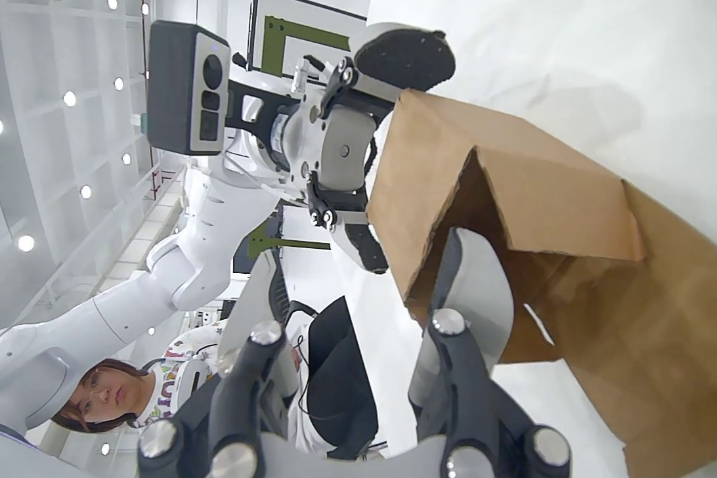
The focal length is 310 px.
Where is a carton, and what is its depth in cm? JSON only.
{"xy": [677, 343], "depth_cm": 10.7}
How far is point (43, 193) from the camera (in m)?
3.67
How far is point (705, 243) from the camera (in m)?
0.10
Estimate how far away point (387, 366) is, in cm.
37.3
